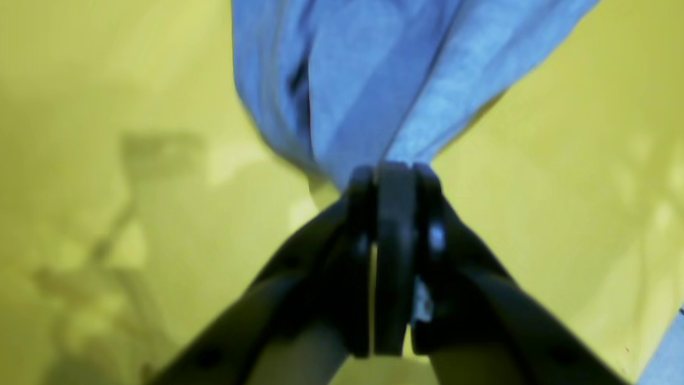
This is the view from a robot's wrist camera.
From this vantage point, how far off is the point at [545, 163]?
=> 29.4 cm
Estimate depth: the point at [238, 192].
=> 27.9 cm
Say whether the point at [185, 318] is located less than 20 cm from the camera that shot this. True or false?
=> false
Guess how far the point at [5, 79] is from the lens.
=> 27.8 cm
